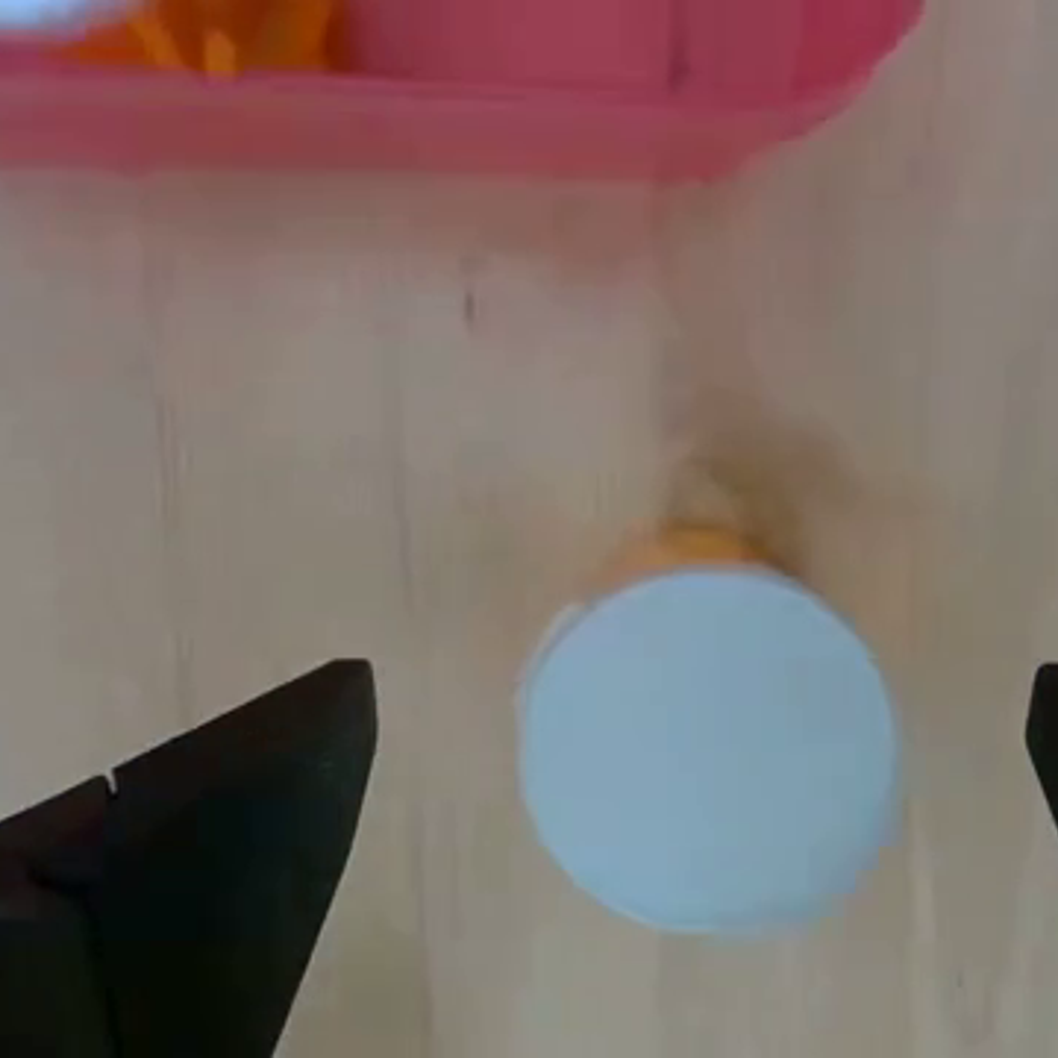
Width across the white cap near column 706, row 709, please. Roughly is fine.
0.04 m

